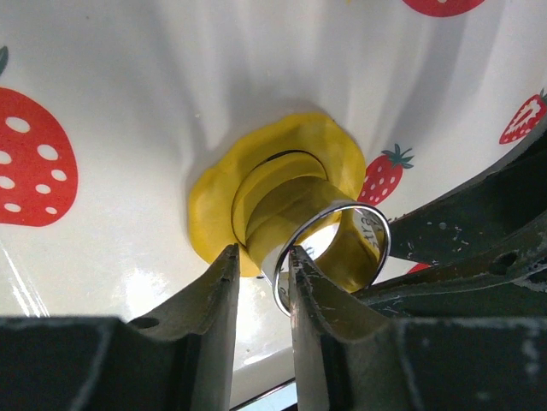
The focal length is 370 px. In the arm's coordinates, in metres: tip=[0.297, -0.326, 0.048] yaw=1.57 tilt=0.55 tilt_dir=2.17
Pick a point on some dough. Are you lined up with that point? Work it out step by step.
Dough: at (209, 199)
Where the gripper would land: (239, 220)
Error right in the picture ≈ -0.012 m
Error up in the picture ≈ 0.013 m
Picture right, in the arm's axes = (cos(yaw), sin(yaw)) = (cos(1.57), sin(1.57)) = (0.001, 1.000)
Picture up, in the arm's axes = (-sin(yaw), cos(yaw)) = (-1.000, 0.001)
Move = error right * picture right + error up * picture up = -0.012 * (0.001, 1.000) + 0.013 * (-1.000, 0.001) = (-0.013, -0.012) m
Target = tip + move = (0.297, -0.326) + (-0.013, -0.012) = (0.284, -0.338) m
Length of the move = sqrt((-0.013)^2 + (-0.012)^2) = 0.018 m
Lined up (within 0.02 m)? 0.018 < 0.02, so yes
